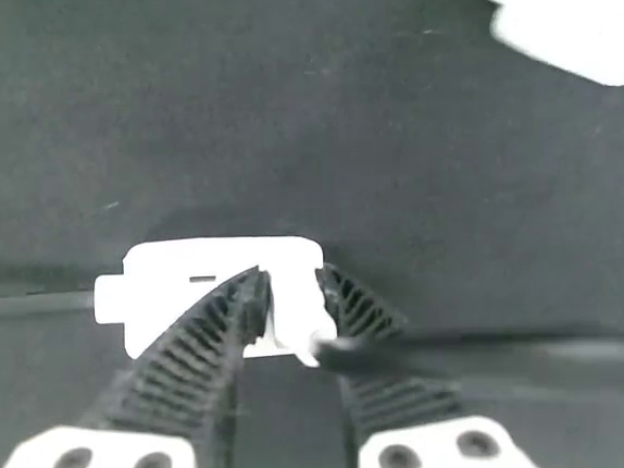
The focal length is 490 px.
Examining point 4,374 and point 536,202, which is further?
point 536,202

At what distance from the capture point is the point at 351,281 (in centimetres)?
12.4

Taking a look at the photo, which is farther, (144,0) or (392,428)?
(144,0)

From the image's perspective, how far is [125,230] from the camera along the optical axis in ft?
0.48

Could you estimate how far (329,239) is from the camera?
16.0cm

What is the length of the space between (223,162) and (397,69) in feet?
0.21

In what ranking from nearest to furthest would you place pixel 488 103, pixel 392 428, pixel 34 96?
pixel 392 428 → pixel 34 96 → pixel 488 103

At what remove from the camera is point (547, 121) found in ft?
0.56

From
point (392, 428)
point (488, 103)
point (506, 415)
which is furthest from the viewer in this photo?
point (506, 415)

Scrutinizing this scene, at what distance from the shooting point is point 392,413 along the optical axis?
0.09 m

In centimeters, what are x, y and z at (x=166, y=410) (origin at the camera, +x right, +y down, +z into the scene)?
(-2.5, 3.0, 8.6)

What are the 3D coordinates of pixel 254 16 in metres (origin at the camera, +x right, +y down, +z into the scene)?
(-0.017, -0.064, 0.143)

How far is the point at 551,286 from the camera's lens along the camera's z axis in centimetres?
18.2

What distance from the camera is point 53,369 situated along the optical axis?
148mm

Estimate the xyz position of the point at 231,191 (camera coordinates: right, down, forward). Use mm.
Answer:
(-25, -13, 150)

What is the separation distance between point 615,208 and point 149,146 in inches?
6.55

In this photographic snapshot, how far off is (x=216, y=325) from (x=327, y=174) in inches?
2.69

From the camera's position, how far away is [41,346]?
14.6 cm

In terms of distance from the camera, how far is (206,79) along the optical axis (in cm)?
14.3

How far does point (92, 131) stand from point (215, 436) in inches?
3.70

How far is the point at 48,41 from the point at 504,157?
0.473ft

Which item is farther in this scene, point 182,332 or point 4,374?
point 4,374

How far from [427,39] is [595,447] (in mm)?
178
